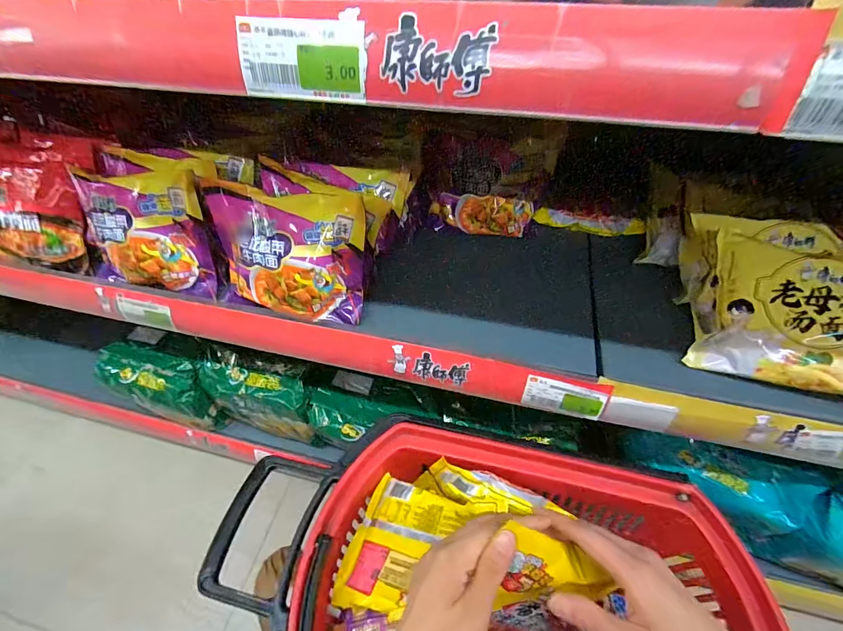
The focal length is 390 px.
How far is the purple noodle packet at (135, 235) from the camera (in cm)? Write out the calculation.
Endpoints: (71, 172), (215, 298)
True size ~ 22.7 cm
Size in pixels = sqrt((215 - 71)**2 + (298 - 172)**2) = 191 px
Depth = focal length * true size / size in pixels = 390 * 22.7 / 191 = 46.4 cm
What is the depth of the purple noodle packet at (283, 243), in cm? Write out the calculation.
Endpoints: (210, 218), (366, 218)
True size ~ 17.3 cm
Size in pixels = 366 - 210 = 156 px
Depth = focal length * true size / size in pixels = 390 * 17.3 / 156 = 43.2 cm
